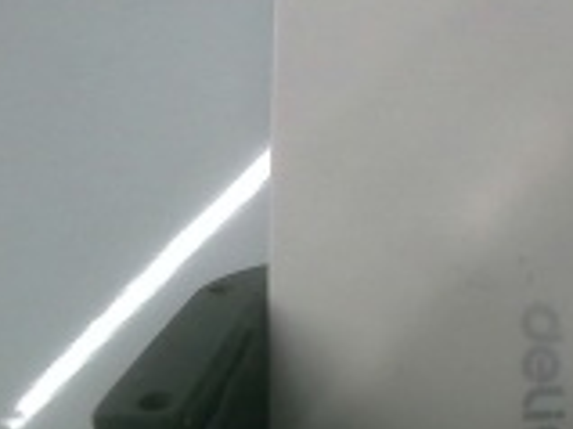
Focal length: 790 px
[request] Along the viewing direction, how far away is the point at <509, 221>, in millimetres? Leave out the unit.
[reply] 89
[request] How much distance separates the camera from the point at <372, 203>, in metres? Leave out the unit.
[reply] 0.092
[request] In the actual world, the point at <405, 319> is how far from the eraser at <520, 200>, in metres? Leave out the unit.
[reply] 0.019
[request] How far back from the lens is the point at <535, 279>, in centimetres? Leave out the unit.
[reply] 8.7
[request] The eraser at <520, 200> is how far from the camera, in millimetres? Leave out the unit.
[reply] 89
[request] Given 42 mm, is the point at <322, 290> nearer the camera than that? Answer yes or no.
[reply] no
